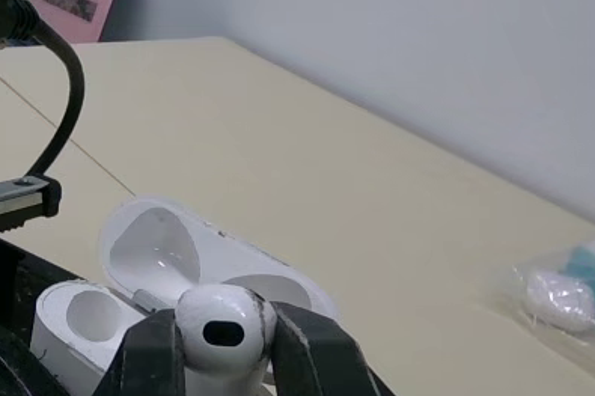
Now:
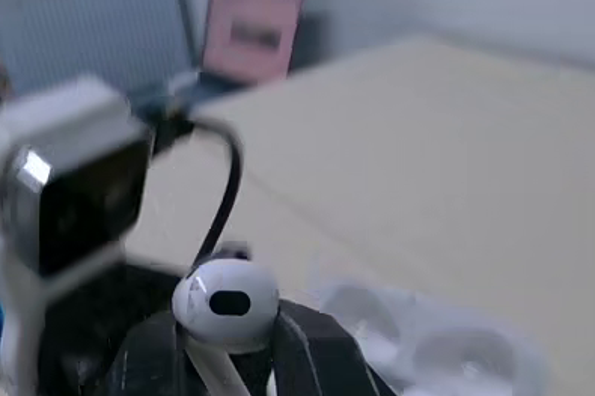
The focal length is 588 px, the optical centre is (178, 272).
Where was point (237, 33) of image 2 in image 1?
out of view
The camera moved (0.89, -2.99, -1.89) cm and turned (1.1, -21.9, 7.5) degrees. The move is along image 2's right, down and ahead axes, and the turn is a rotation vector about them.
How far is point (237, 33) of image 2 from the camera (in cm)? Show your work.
In image 1: out of view, so can't triangulate
Depth by eye ≈ 120.5 cm
